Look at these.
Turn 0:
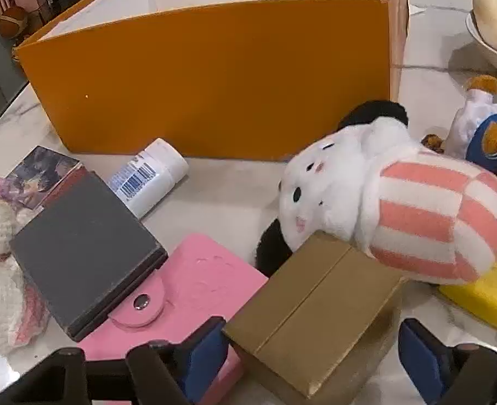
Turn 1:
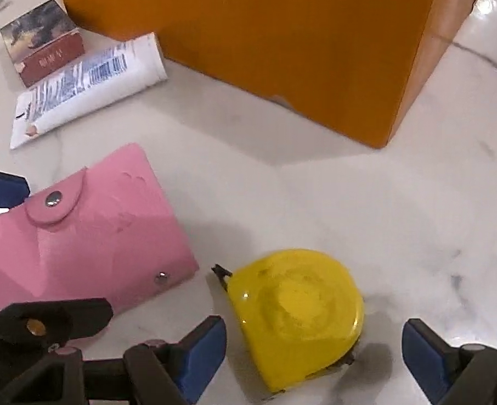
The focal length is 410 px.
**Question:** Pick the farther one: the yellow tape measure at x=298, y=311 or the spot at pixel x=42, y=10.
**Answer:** The spot at pixel x=42, y=10

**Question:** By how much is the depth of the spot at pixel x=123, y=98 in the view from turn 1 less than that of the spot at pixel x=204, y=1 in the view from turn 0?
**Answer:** 6.6 inches

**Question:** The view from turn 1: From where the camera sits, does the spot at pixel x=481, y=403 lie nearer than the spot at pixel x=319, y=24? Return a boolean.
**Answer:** True

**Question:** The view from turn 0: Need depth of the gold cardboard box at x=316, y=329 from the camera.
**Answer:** 5.2 inches

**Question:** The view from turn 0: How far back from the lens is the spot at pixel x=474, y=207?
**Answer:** 5.2 inches

